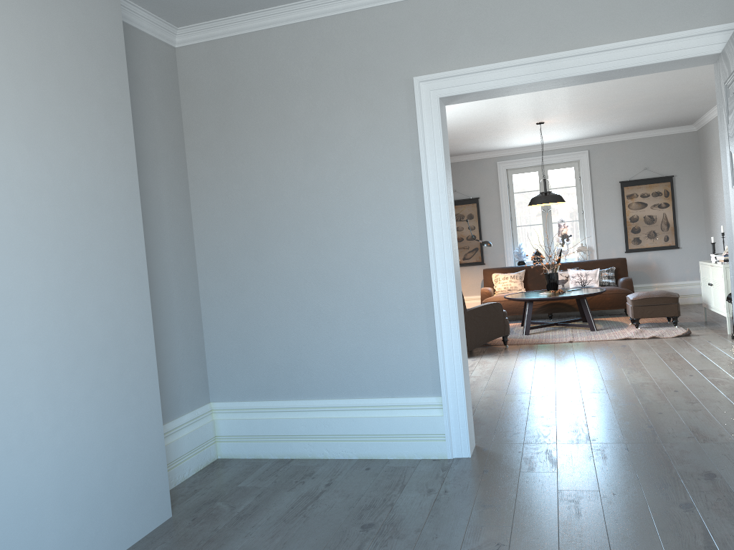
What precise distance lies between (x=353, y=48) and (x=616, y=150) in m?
7.52

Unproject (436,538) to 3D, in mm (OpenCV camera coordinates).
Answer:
(291, 1127, 2678)

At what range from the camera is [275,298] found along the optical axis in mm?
3968

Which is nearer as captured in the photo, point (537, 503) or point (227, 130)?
point (537, 503)

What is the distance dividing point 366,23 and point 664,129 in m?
7.65

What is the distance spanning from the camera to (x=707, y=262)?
758cm

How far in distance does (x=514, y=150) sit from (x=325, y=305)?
7435 millimetres

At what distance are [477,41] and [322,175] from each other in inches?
45.9

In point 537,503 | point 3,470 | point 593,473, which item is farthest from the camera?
point 593,473

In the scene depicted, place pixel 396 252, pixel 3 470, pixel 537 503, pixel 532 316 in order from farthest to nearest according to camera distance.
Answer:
pixel 532 316
pixel 396 252
pixel 537 503
pixel 3 470

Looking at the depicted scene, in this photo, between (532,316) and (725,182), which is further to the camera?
(532,316)

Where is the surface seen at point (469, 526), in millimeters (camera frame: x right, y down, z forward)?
(447, 1110, 2764)

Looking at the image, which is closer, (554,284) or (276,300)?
(276,300)

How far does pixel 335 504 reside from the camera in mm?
3143

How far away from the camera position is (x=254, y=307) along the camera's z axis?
4009mm

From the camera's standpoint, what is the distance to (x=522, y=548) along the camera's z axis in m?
2.52

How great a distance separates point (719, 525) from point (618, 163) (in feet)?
27.5

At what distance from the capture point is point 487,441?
12.9 feet

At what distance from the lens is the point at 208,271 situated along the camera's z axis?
4087 mm

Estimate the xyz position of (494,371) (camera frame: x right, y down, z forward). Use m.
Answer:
(1.22, 0.96, 6.05)

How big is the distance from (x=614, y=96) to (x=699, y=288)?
4187 millimetres

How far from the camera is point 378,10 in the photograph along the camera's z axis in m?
3.69

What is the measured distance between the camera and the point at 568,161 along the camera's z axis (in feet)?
33.8
